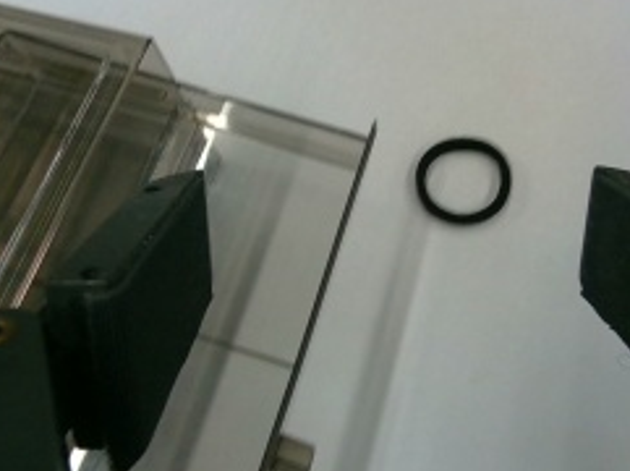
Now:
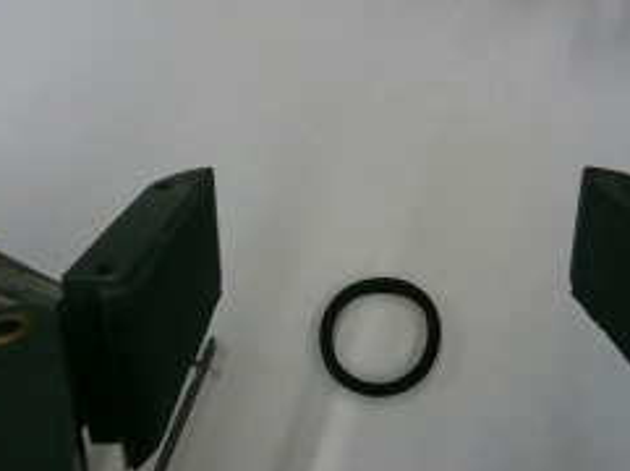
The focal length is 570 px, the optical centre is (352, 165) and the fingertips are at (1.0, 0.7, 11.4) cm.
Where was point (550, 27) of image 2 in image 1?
out of view
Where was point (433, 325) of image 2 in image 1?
[505, 172]
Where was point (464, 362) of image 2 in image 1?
[531, 199]
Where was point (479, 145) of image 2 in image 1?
[531, 38]
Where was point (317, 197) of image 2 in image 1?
[403, 80]
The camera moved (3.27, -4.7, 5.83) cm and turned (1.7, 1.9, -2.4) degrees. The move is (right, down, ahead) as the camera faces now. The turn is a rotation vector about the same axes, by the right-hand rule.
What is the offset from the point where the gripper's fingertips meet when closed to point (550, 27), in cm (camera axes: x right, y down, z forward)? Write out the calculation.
Match in image 1: out of view, so can't triangulate
Depth ≈ 28.4 cm
Right of the camera = (x - centre x) * depth / focal length = (550 - 352) * 28.4 / 570 = 9.9 cm
Down from the camera = (y - centre y) * depth / focal length = (27 - 165) * 28.4 / 570 = -6.9 cm
From the fingertips = (right, down, depth) - fingertips = (9.9, -6.9, 28.4) - (1.0, 0.7, 11.4) = (8.9, -7.6, 17.0) cm
If I closed now, would that point be between the fingertips? no
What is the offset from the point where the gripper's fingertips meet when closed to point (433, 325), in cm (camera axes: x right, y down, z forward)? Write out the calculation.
Match in image 1: (505, 172)
Lens distortion: small
Without the rotation = (505, 172) rotated by (-1.7, -1.9, 2.4) degrees = (484, 195)
Disparity in y = 195 - 325 = -130 px
Pixels from centre = 195 - 165 = 30 px
Depth = (focal length * move down - pixels from centre * move ahead) / disparity = (570 * (-4.7) - 30 * 5.83) / (-130) = (-2679 - 174.9) / (-130) = -2853.9 / (-130) = 22.0 cm
Right of the camera = (x - centre x) * depth / focal length = (433 - 352) * 22.0 / 570 = 3.1 cm
Down from the camera = (y - centre y) * depth / focal length = (325 - 165) * 22.0 / 570 = 6.2 cm
From the fingertips = (right, down, depth) - fingertips = (3.1, 6.2, 22.0) - (1.0, 0.7, 11.4) = (2.1, 5.5, 10.6) cm
If I closed now, would that point be between the fingertips? no
